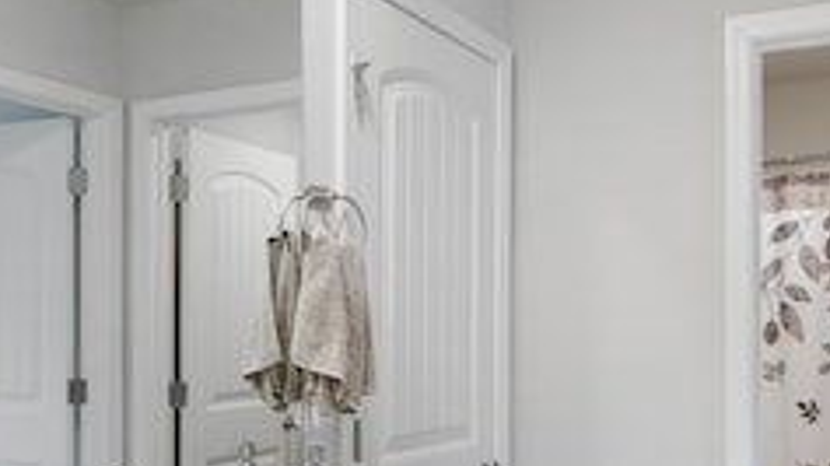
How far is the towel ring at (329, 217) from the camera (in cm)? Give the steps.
Edge pixels: (279, 218), (368, 228)
Real span ≈ 17.2 cm
Span in the image = √((368 - 279)² + (228 - 218)²) = 90 px
Focal length ≈ 1050 px
Distance = focal length × real span / span in the image = 1050 × 17.2 / 90 = 200.7 cm
